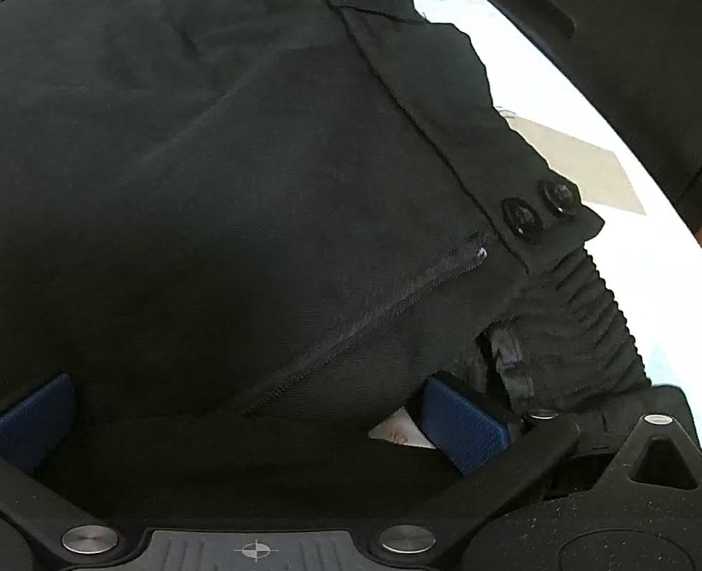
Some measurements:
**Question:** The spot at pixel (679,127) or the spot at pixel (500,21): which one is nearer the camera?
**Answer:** The spot at pixel (679,127)

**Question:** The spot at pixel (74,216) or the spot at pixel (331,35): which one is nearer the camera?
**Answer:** The spot at pixel (74,216)

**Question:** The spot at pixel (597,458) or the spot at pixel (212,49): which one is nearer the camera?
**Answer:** The spot at pixel (597,458)

